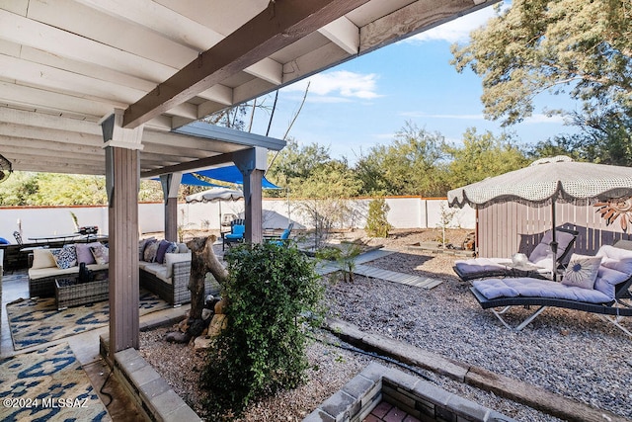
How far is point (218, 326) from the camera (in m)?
2.87
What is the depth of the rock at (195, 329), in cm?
297.3
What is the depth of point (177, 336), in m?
2.93
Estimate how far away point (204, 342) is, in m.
2.75
